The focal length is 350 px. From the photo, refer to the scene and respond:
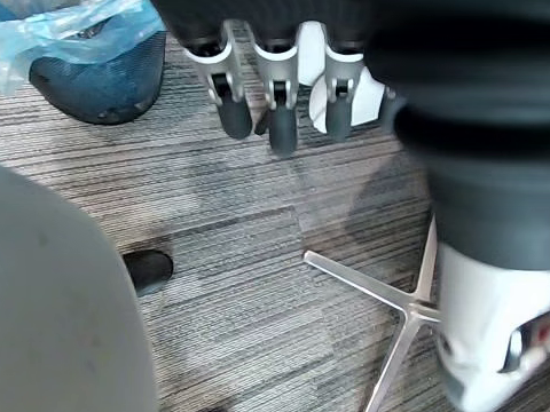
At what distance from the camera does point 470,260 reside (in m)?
0.063

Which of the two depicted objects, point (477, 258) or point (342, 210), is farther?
point (342, 210)

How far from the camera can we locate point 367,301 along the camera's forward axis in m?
0.641

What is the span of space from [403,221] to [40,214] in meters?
0.644

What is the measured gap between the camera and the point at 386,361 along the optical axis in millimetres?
602

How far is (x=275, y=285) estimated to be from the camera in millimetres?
598

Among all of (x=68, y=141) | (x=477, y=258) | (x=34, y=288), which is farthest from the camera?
(x=68, y=141)

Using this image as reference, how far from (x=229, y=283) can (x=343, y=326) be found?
223 millimetres

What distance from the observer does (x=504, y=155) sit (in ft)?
0.145

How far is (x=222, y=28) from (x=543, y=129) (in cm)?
8.0

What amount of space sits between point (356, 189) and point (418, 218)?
6.21 inches

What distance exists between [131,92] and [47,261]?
0.380 meters

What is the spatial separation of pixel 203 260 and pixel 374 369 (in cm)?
37.3

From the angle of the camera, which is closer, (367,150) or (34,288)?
(34,288)

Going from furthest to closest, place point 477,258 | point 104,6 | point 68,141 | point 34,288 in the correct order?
point 68,141 > point 104,6 > point 34,288 > point 477,258

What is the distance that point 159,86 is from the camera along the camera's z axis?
56.2 centimetres

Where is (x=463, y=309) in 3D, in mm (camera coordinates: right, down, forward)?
(41, 23, 71)

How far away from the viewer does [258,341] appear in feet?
1.901

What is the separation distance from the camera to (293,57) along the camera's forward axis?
0.130 metres

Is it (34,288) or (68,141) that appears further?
(68,141)

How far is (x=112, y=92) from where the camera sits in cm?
45.4

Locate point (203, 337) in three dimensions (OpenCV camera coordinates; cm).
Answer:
(-10.9, 20.4, 55.7)

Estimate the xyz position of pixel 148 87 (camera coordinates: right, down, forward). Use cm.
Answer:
(-17.0, -16.2, 49.6)
